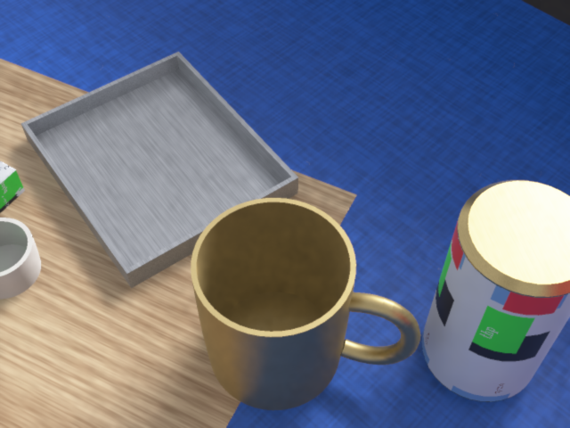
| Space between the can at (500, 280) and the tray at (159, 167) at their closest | 5 inches |
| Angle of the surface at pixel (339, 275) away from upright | 1 degree |
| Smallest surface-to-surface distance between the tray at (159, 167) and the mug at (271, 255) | 2 inches |
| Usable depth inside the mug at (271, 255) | 3 inches |
